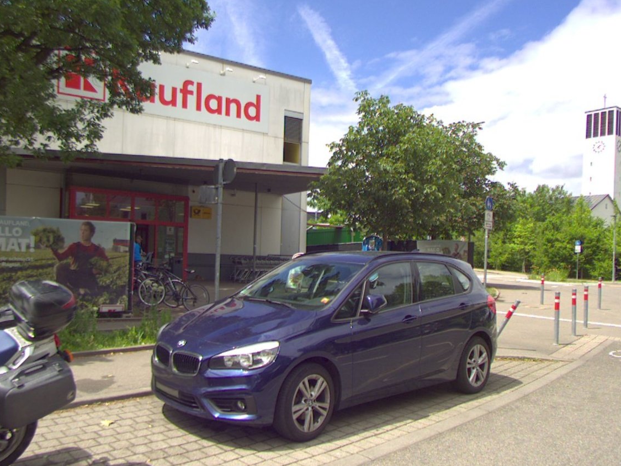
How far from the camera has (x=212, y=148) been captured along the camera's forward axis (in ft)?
86.4

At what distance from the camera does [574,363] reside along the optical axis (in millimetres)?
8313

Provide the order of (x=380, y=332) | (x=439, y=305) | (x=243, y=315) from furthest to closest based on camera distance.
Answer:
(x=439, y=305) > (x=380, y=332) > (x=243, y=315)

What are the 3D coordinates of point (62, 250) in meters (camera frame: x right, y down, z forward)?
(-5.01, 0.34, 10.67)

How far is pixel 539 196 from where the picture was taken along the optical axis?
63929 millimetres

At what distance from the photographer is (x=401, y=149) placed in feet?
57.3

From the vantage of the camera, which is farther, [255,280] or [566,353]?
[566,353]

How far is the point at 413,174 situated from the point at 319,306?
14696mm

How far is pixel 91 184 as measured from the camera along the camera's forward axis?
23.0 metres

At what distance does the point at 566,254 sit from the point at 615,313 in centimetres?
3663

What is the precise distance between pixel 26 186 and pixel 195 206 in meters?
7.34

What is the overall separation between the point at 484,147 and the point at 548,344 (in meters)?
19.2

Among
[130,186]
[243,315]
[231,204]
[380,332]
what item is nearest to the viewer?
[243,315]

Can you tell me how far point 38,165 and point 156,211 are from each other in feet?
21.1

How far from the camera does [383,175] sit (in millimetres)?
17124

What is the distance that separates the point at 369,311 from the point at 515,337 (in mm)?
6230

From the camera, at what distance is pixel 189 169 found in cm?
2145

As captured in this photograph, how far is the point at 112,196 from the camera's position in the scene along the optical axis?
929 inches

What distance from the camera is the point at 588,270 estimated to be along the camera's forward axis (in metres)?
48.8

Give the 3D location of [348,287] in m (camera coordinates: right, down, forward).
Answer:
(0.34, 0.49, 5.15)

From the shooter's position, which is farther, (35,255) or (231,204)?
(231,204)

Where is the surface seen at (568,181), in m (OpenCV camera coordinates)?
(29.16, -5.55, 65.57)

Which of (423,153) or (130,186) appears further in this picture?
(130,186)
